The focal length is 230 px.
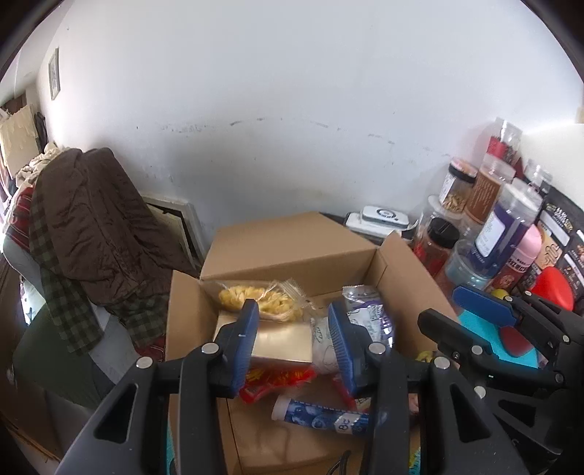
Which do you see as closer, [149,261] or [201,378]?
[201,378]

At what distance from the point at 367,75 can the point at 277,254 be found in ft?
1.125

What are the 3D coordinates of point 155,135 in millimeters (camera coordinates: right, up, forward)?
(-432, 357, 551)

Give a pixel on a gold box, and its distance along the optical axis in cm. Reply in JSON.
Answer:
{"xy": [281, 341], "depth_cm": 20.7}

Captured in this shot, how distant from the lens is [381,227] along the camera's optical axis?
1.340ft

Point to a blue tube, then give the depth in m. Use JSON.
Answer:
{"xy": [317, 416], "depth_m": 0.183}

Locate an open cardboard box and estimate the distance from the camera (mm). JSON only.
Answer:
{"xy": [405, 266], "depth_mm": 241}

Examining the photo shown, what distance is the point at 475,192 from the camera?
0.820 feet

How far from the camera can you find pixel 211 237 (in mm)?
779

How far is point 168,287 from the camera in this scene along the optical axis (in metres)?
0.635

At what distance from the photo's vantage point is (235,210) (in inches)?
25.05

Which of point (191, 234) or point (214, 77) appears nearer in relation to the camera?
point (214, 77)

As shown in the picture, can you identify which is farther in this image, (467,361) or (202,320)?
(202,320)

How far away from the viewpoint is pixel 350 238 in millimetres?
323

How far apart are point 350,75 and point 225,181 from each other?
418 mm

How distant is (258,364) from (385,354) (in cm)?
16.4

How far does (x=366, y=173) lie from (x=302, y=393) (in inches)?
15.83

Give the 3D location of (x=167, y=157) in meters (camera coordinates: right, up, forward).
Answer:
(-0.397, 0.287, 0.598)

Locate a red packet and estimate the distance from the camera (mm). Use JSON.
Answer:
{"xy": [277, 380], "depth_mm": 197}

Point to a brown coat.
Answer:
(80, 219)

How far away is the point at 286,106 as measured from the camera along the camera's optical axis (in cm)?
38.7

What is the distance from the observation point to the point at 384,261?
27.6 centimetres
